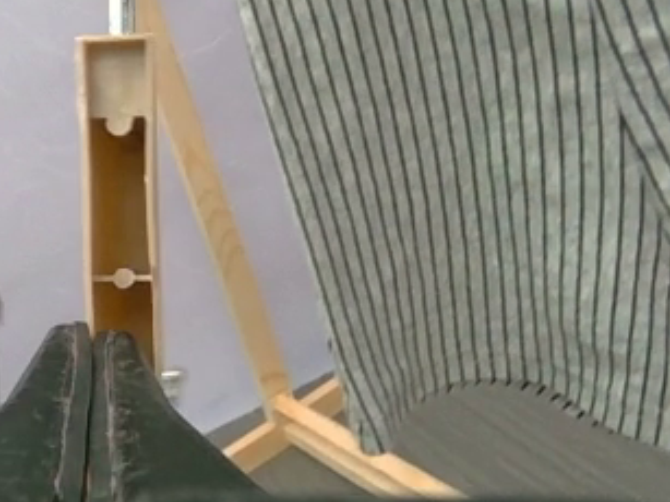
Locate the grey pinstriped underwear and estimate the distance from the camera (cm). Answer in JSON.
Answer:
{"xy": [612, 97], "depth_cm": 31.9}

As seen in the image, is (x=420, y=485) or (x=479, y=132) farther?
(x=420, y=485)

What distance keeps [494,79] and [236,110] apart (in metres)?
0.51

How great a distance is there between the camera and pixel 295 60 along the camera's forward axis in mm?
323

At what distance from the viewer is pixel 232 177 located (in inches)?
32.72

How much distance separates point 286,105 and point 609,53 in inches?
3.97

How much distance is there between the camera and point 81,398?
107mm

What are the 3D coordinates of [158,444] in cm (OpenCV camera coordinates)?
(-1.8, 1.9, 9.3)

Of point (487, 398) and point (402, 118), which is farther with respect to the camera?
point (487, 398)

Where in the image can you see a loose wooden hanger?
(121, 182)

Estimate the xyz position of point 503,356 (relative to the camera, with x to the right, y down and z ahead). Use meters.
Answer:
(0.060, 0.040, 0.380)

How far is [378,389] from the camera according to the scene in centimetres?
37.3

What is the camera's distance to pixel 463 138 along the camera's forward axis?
1.111 feet

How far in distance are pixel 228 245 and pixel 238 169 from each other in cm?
14.3

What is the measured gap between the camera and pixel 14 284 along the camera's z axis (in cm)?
76.1

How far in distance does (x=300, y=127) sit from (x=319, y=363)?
1.884ft

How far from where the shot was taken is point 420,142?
340 millimetres

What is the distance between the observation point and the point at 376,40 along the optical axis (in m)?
0.32
